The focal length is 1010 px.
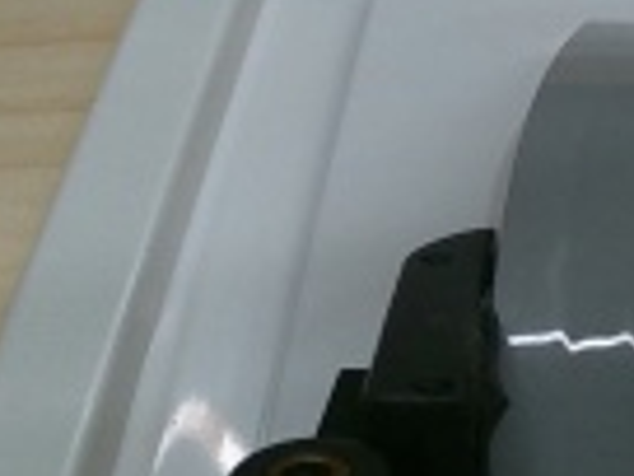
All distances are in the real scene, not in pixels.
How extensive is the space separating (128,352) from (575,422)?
73 mm

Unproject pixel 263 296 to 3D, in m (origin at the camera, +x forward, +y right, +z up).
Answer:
(0.146, -0.007, -0.008)

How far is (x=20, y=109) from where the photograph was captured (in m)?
0.174

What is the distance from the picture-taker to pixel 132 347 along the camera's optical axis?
141 mm

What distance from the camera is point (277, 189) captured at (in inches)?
6.08

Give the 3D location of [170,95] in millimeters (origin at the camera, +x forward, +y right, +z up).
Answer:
(158, -21, 21)

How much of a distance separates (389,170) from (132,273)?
0.130 feet

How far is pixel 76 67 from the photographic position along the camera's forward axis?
0.580 ft

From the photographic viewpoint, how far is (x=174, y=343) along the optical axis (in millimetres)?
144

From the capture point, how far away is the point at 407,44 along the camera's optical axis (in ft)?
0.539

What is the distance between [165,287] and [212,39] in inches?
1.59

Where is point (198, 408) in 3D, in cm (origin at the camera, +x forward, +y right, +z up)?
(13.9, -1.5, -2.3)

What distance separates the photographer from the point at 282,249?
14.9 centimetres

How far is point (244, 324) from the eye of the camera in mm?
144

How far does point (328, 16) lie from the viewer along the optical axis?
169 millimetres
